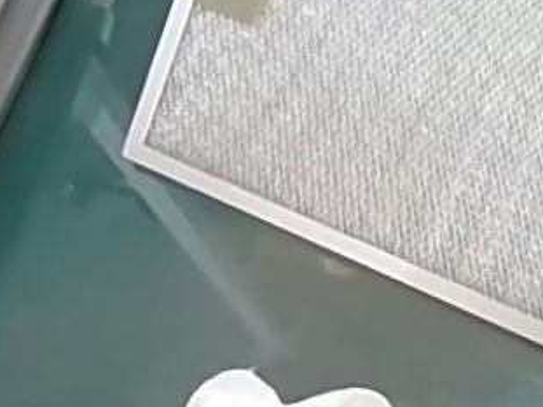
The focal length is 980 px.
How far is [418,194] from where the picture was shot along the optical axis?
522 mm

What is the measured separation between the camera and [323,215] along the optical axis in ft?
1.809

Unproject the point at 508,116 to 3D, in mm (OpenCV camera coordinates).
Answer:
(123, -45, 499)

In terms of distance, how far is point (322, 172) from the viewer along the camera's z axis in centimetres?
54.9

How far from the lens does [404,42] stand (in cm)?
52.4

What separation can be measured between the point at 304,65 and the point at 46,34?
19.1 centimetres

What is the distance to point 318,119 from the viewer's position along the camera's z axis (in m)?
0.551

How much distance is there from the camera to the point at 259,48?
0.565 meters

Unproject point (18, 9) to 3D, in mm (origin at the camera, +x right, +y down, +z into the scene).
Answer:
(-150, -120, 636)

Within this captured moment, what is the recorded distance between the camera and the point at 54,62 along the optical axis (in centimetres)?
66.8

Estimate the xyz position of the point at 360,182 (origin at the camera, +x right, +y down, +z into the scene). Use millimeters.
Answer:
(49, -11, 539)

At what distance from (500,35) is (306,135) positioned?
0.405ft

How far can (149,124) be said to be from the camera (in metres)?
0.591

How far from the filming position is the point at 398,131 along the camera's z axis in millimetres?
528

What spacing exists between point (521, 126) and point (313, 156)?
120mm
